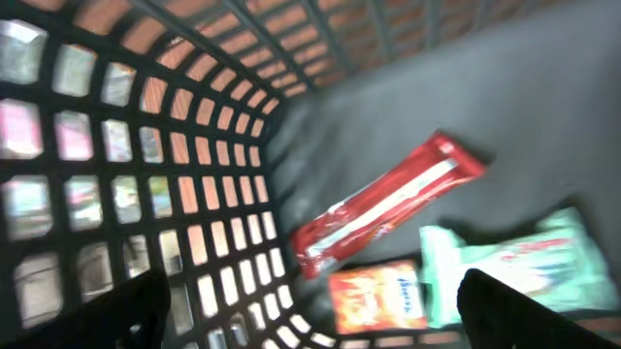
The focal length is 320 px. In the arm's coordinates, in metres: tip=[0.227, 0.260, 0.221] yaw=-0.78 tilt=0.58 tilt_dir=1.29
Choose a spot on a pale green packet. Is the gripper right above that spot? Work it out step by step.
Pale green packet: at (513, 262)
Where the gripper would land: (374, 226)
Gap right in the picture: about 0.099 m
Gap up in the picture: about -0.020 m
Picture right, in the arm's axes = (cos(yaw), sin(yaw)) = (cos(-0.78), sin(-0.78)) = (0.711, -0.703)
Picture up, in the arm's axes = (-sin(yaw), cos(yaw)) = (0.703, 0.711)
Move = gap right * picture right + gap up * picture up = 0.099 * (0.711, -0.703) + (-0.020) * (0.703, 0.711) = (0.056, -0.084) m
New position = tip + move = (0.227, 0.260) + (0.056, -0.084) = (0.283, 0.176) m
Length of the move = sqrt(0.056^2 + (-0.084)^2) = 0.101 m
Lined up (within 0.02 m)? 0.101 >= 0.02, so no
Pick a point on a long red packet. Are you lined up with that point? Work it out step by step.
Long red packet: at (382, 203)
Where the gripper would land: (374, 226)
Gap right in the picture: about 0.007 m
Gap up in the picture: about 0.020 m
Picture right, in the arm's axes = (cos(yaw), sin(yaw)) = (cos(-0.78), sin(-0.78)) = (0.711, -0.703)
Picture up, in the arm's axes = (-sin(yaw), cos(yaw)) = (0.703, 0.711)
Move = gap right * picture right + gap up * picture up = 0.007 * (0.711, -0.703) + 0.020 * (0.703, 0.711) = (0.019, 0.009) m
New position = tip + move = (0.227, 0.260) + (0.019, 0.009) = (0.246, 0.269) m
Length of the move = sqrt(0.019^2 + 0.009^2) = 0.021 m
Lined up (within 0.02 m)? 0.021 >= 0.02, so no
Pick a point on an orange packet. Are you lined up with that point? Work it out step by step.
Orange packet: at (376, 297)
Where the gripper would land: (374, 226)
Gap right in the picture: about 0.003 m
Gap up in the picture: about -0.058 m
Picture right, in the arm's axes = (cos(yaw), sin(yaw)) = (cos(-0.78), sin(-0.78)) = (0.711, -0.703)
Picture up, in the arm's axes = (-sin(yaw), cos(yaw)) = (0.703, 0.711)
Move = gap right * picture right + gap up * picture up = 0.003 * (0.711, -0.703) + (-0.058) * (0.703, 0.711) = (-0.039, -0.043) m
New position = tip + move = (0.227, 0.260) + (-0.039, -0.043) = (0.188, 0.217) m
Length of the move = sqrt((-0.039)^2 + (-0.043)^2) = 0.058 m
Lined up (within 0.02 m)? 0.058 >= 0.02, so no
